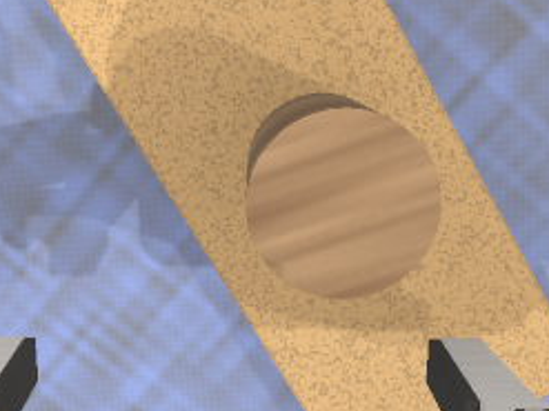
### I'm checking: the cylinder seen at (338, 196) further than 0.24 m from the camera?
nope

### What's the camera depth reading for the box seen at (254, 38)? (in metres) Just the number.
0.143

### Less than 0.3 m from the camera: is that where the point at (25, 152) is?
yep

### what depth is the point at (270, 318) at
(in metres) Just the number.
0.155

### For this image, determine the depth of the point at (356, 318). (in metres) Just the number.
0.156

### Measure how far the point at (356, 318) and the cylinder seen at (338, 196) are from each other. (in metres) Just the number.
0.052

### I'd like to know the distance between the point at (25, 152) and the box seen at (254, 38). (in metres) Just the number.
0.063

